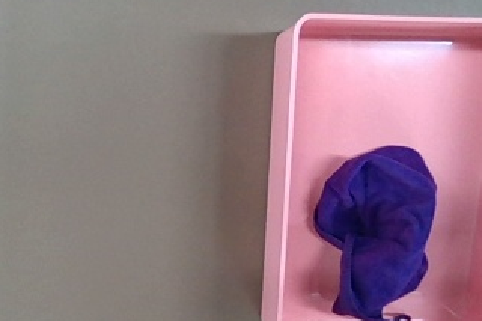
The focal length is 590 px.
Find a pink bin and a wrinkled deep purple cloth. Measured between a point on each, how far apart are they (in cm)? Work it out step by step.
Pink bin: at (475, 92), depth ≈ 57.0 cm
Wrinkled deep purple cloth: at (378, 201), depth ≈ 54.5 cm
Gap in the image plane ≈ 15.0 cm
Depth gap = 57.0 − 54.5 = 2.5 cm
Total distance = √(gap in the image plane² + depth gap²) = √(15.0² + 2.5²) = 15.2 cm
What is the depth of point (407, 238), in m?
0.52
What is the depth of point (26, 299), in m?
0.60
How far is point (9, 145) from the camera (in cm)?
55.9
